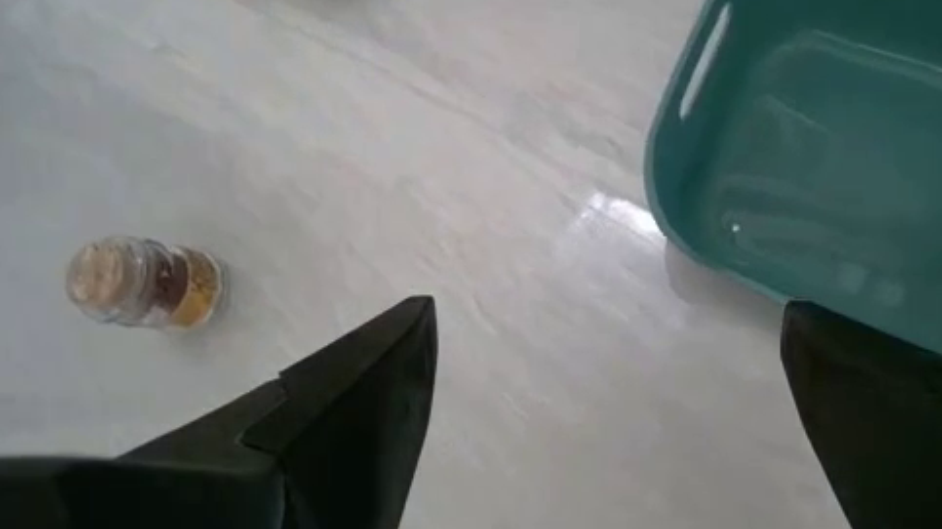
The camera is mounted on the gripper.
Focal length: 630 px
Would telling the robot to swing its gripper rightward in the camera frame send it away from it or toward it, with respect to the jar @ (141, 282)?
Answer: away from it
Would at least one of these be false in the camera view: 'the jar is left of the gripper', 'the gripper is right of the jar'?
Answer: no
